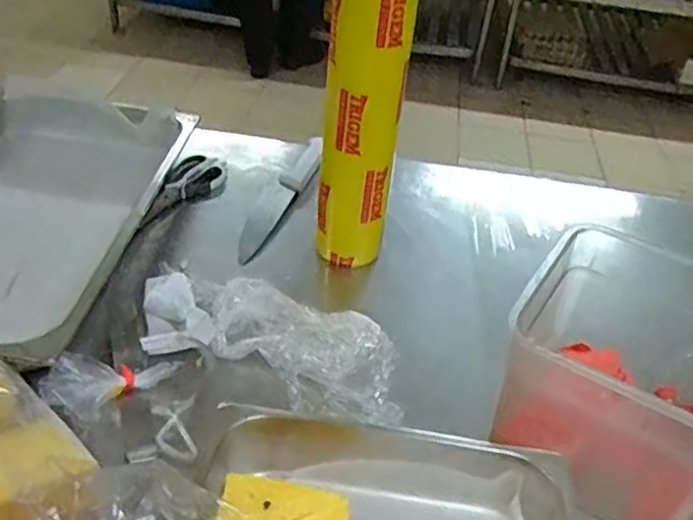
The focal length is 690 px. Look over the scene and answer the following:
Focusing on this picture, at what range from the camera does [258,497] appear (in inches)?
22.16

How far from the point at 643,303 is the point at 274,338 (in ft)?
1.342

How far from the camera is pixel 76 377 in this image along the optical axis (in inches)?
27.82

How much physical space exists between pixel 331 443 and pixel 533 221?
22.78 inches

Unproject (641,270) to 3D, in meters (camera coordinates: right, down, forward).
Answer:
(0.324, 0.011, 0.763)

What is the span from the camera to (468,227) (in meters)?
1.046

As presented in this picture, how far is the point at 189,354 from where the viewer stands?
30.30 inches

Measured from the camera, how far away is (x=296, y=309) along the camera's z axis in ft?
2.698

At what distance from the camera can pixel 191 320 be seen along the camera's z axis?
0.746 m

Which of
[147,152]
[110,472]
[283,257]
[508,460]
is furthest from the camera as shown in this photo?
[147,152]

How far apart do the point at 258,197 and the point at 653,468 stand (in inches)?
25.80

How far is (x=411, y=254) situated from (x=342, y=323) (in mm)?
230

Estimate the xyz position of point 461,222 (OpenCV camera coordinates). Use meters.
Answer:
(0.175, -0.058, 1.057)

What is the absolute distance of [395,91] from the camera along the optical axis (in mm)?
804

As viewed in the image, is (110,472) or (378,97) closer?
(110,472)

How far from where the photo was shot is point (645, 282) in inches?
30.00

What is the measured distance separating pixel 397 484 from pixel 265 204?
1.704 ft

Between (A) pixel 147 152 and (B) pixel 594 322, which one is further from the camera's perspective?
(A) pixel 147 152

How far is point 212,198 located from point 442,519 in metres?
0.603

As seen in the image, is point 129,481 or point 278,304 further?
point 278,304

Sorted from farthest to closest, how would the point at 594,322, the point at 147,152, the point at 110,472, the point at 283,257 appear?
1. the point at 147,152
2. the point at 283,257
3. the point at 594,322
4. the point at 110,472

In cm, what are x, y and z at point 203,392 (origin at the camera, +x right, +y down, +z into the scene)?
(-15.1, 13.9, 73.0)

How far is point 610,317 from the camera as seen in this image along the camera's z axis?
78.2 centimetres
